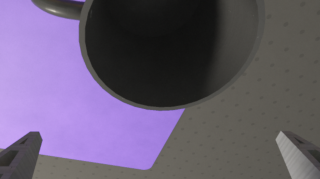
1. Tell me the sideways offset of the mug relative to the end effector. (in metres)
right by 0.015
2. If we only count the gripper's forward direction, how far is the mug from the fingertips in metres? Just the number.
0.136
